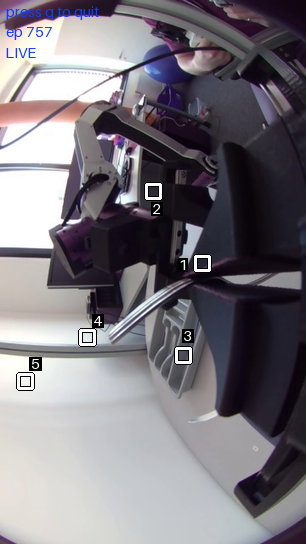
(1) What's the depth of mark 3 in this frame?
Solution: 61.8 centimetres
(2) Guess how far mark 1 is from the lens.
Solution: 7.2 centimetres
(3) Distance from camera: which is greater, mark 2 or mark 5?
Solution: Mark 2
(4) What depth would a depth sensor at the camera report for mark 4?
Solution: 159.4 centimetres
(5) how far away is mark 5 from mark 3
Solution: 88.8 centimetres
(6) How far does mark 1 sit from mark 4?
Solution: 167.2 centimetres
